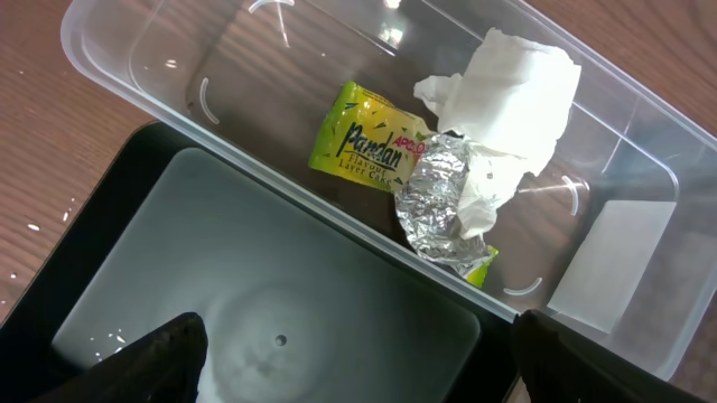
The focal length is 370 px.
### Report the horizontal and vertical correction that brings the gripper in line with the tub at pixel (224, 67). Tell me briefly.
The move is 91 millimetres to the left and 46 millimetres up.

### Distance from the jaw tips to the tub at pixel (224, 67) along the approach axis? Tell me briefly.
The tub at pixel (224, 67) is 185 millimetres ahead.

